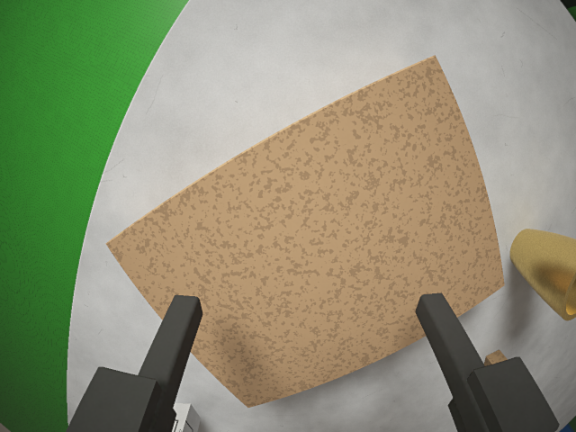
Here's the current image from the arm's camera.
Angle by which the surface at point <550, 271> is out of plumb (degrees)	5°
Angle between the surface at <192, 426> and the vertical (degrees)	0°
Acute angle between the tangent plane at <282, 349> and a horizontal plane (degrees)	0°
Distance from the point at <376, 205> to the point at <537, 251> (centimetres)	14 cm
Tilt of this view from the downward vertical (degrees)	17°
